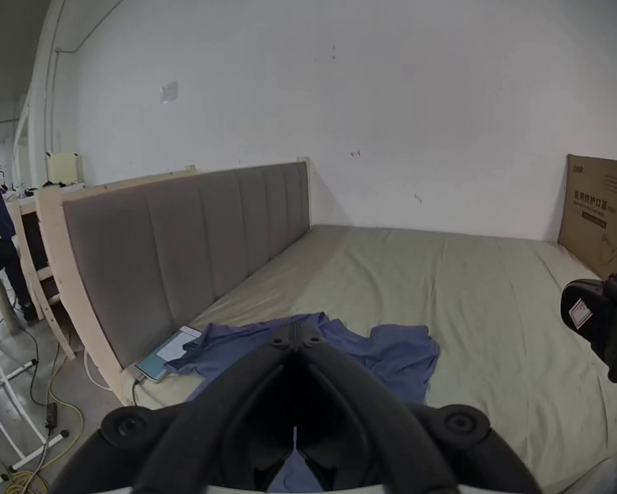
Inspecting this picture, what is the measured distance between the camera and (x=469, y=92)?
85.0 centimetres

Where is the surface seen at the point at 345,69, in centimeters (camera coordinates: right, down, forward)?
(20.8, -91.6, 101.9)

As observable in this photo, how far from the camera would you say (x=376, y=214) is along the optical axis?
125.1 cm

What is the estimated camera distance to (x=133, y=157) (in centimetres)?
177.4

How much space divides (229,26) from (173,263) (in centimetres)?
161.4

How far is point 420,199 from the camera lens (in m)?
1.142

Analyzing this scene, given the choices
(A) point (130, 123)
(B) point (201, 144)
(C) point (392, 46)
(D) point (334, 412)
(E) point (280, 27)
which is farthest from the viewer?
(A) point (130, 123)

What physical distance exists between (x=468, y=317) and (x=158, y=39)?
264.9 cm

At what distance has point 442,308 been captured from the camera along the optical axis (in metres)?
0.561

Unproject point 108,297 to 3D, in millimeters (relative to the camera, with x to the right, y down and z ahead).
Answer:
(-356, 99, 331)

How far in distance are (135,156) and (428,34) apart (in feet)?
8.028

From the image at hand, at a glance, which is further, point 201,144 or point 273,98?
point 201,144

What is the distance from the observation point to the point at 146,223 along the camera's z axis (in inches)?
15.93

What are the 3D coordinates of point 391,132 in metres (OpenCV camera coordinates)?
(0.423, -0.563, 1.074)

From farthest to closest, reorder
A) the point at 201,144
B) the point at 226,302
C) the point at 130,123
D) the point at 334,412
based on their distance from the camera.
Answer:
the point at 130,123
the point at 201,144
the point at 226,302
the point at 334,412

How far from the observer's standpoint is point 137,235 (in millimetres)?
388

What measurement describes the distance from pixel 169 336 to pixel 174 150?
1.604 meters

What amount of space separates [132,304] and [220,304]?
265 mm

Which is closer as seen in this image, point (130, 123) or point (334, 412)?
point (334, 412)

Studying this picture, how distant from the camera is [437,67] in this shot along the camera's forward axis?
85.8 centimetres

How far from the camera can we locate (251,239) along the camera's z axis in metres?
0.778

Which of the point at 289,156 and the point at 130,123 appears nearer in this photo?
the point at 289,156

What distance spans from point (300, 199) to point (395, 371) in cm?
91.6
